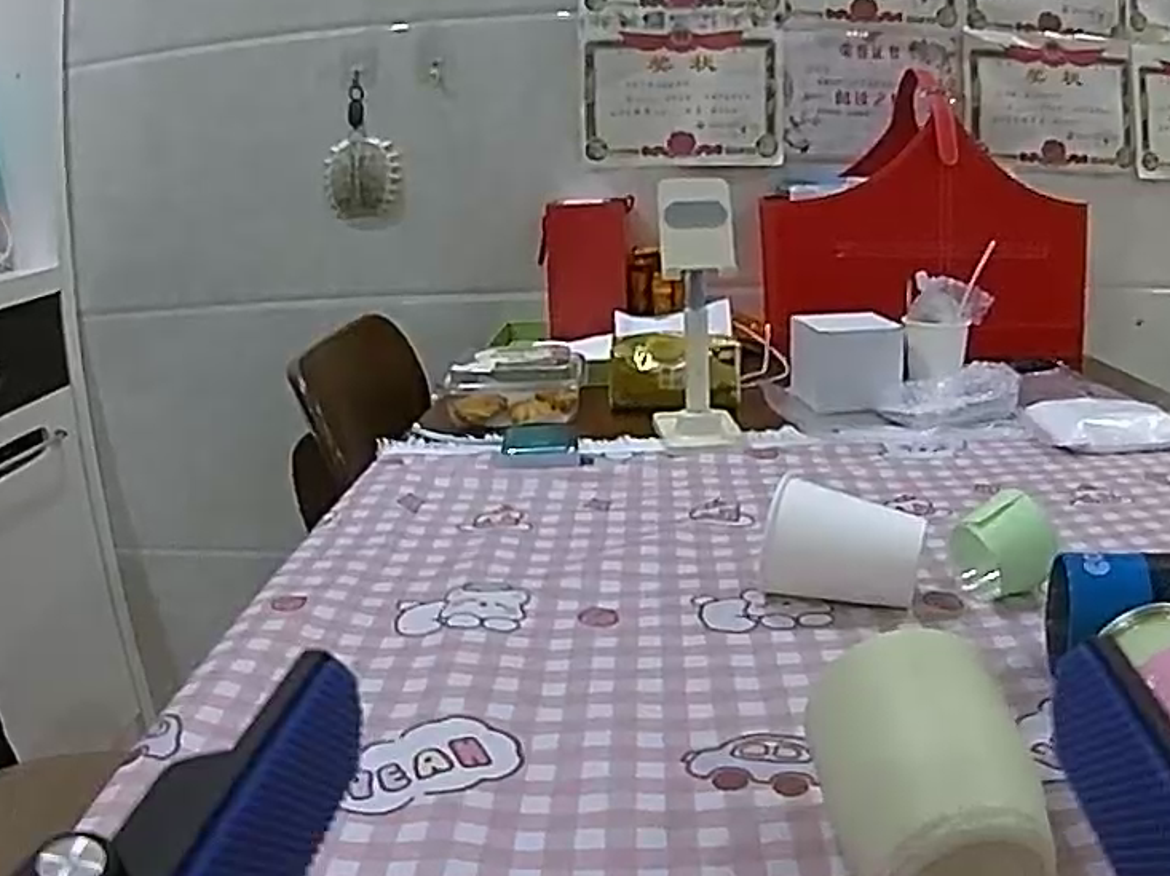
Compared with 100 millimetres, is the small green cup @ column 1003, row 543 wider? Write 1 for yes and 0 for no. -> 0
Across the image, toward the pale yellow-green cup @ column 928, row 779, which way does the white stand @ column 696, row 348 need to go? Left or right? -> Right.
When the red bag @ column 841, row 257 is the comparison point, does the pale yellow-green cup @ column 928, row 779 sit closer to the camera or farther from it? -> Closer.
Hey, can you tell me if the white paper cup @ column 840, row 543 is narrower than 90 millimetres? Write 1 for yes and 0 for no. -> 1
The small green cup @ column 1003, row 543 doesn't move. Which way, right or left, does the white stand @ column 696, row 348 need to travel in the image to reach it? -> Right.
Toward the white paper cup @ column 840, row 543: does the pale yellow-green cup @ column 928, row 779 go closer to the camera or farther from the camera? -> Farther.
The red bag @ column 841, row 257 doesn't move, so does the small green cup @ column 1003, row 543 have to travel farther from the camera or closer to the camera to get to it? -> Farther.
Would you say the pale yellow-green cup @ column 928, row 779 is farther from the viewer than the white stand @ column 696, row 348, or closer to the viewer? -> Closer.
